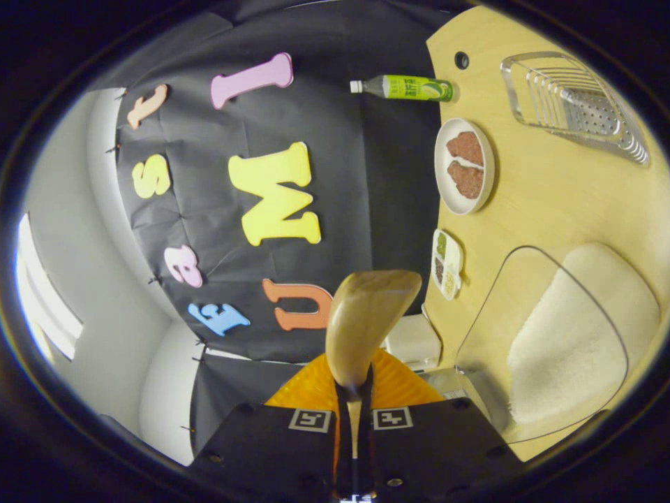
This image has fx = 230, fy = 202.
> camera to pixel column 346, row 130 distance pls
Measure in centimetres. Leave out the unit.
53.5
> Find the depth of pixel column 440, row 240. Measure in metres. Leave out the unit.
0.541
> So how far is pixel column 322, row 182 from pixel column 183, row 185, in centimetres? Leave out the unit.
55.1
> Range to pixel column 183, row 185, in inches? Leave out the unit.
27.1
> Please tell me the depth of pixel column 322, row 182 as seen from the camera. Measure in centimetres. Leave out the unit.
62.9
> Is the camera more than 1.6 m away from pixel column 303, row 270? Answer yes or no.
No
